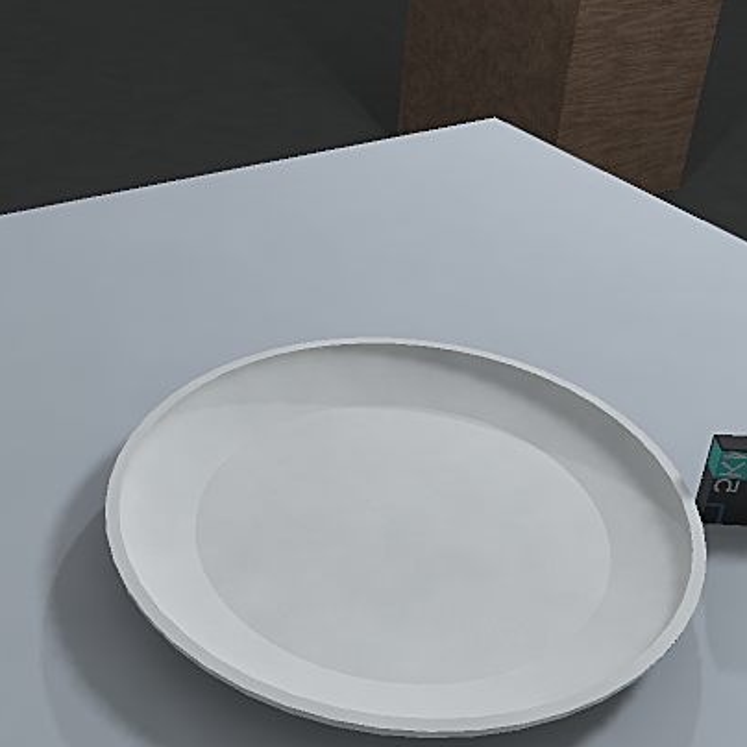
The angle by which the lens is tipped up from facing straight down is 57 degrees.
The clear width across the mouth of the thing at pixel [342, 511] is 21 cm.
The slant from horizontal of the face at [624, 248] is 0 degrees.
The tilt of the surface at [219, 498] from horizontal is 0 degrees.
